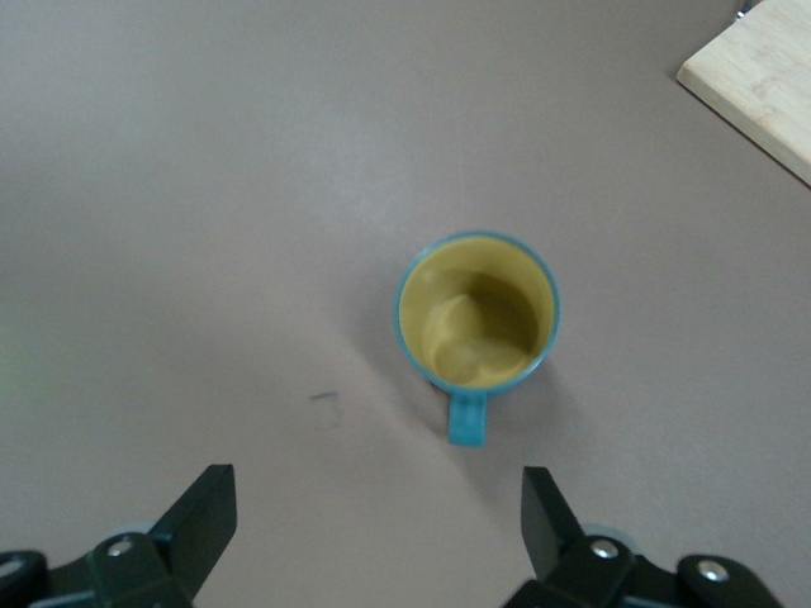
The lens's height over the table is 0.33 m.
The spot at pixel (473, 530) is 0.00 m above the table.
